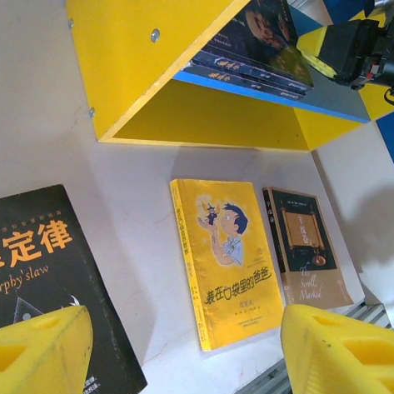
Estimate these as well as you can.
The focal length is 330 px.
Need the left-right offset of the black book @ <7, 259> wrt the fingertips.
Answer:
For the black book @ <7, 259>: 14.6 centimeters left.
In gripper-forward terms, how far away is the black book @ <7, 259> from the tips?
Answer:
15.0 centimeters more.
